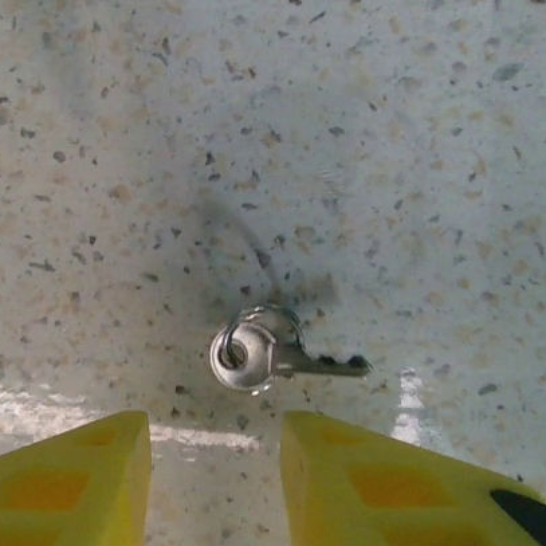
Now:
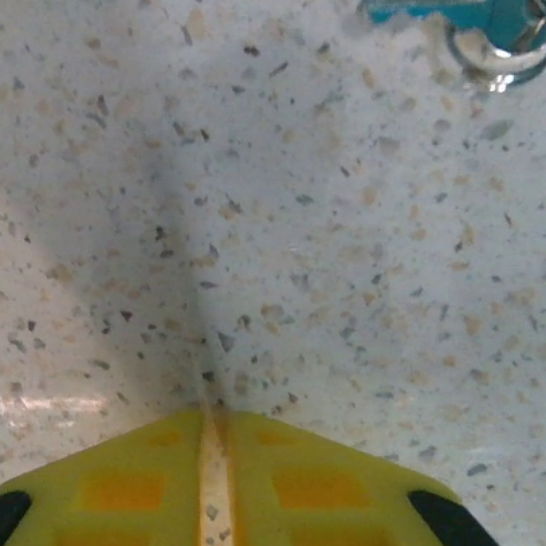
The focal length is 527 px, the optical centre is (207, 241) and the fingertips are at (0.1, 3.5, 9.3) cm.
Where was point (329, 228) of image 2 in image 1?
[357, 157]
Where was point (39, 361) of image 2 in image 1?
[97, 273]
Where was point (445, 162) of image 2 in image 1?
[461, 100]
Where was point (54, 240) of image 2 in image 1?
[117, 163]
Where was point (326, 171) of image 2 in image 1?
[356, 106]
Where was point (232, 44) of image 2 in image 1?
out of view
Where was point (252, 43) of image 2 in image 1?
out of view
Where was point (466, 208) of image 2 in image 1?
[479, 141]
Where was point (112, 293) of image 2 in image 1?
[164, 211]
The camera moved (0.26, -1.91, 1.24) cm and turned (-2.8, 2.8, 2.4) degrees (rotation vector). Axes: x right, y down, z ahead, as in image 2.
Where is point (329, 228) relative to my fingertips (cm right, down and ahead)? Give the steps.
In image 1: (357, 157)
Lens distortion: small
With the camera's turn undone = (357, 157) rotated by (2.8, -2.8, -2.4) degrees = (327, 126)
Parallax in y = 126 - 228 = -102 px
Pixels from centre = 126 - 241 = -115 px
Depth = (focal length × move down - pixels from centre × move ahead) / parallax = (527 × (-1.91) - (-115) × 1.24) / (-102) = (-1006.57 - (-142.6)) / (-102) = -863.97 / (-102) = 8.5 cm
Right of the camera = (x - centre x) × depth / focal length = (329 - 207) × 8.5 / 527 = 2.0 cm
Down from the camera = (y - centre y) × depth / focal length = (228 - 241) × 8.5 / 527 = -0.2 cm
Offset = (right, down, depth) - fingertips = (2.0, -0.2, 8.5) - (0.1, 3.5, 9.3) = (1.9, -3.7, -0.8) cm
Between the fingers? no
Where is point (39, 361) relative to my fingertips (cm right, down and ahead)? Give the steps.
In image 1: (97, 273)
Lens distortion: small
With the camera's turn undone = (97, 273) rotated by (2.8, -2.8, -2.4) degrees = (71, 253)
Parallax in y = 253 - 361 = -108 px
Pixels from centre = 253 - 241 = 12 px
Depth = (focal length × move down - pixels from centre × move ahead) / parallax = (527 × (-1.91) - 12 × 1.24) / (-108) = (-1006.57 - 14.88) / (-108) = -1021.45 / (-108) = 9.5 cm
Right of the camera = (x - centre x) × depth / focal length = (39 - 207) × 9.5 / 527 = -3.0 cm
Down from the camera = (y - centre y) × depth / focal length = (361 - 241) × 9.5 / 527 = 2.2 cm
Offset = (right, down, depth) - fingertips = (-3.0, 2.2, 9.5) - (0.1, 3.5, 9.3) = (-3.1, -1.3, 0.2) cm
Between the fingers? maybe
